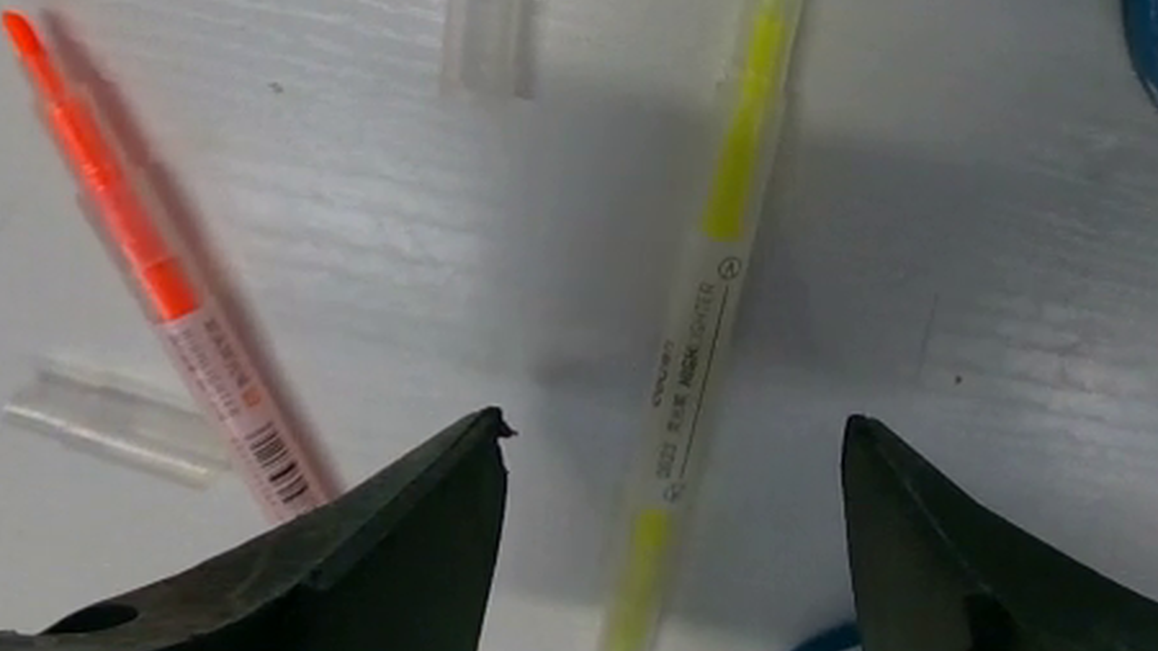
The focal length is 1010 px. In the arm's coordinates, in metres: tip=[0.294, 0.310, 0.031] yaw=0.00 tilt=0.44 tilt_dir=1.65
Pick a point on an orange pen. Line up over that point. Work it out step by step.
Orange pen: at (214, 364)
Where the gripper would land: (676, 396)
Offset right in the picture ~ -0.070 m
Offset up in the picture ~ 0.008 m
Picture right, in the arm's axes = (cos(yaw), sin(yaw)) = (cos(0.00), sin(0.00)) = (1.000, 0.000)
Picture up, in the arm's axes = (-sin(yaw), cos(yaw)) = (0.000, 1.000)
Move = offset right * picture right + offset up * picture up = -0.070 * (1.000, 0.000) + 0.008 * (0.000, 1.000) = (-0.070, 0.008) m
Goal = tip + move = (0.294, 0.310) + (-0.070, 0.008) = (0.224, 0.318) m
Distance to move = sqrt((-0.070)**2 + 0.008**2) = 0.070 m
Lined up to begin with (within 0.02 m)? 0.070 >= 0.02, so no
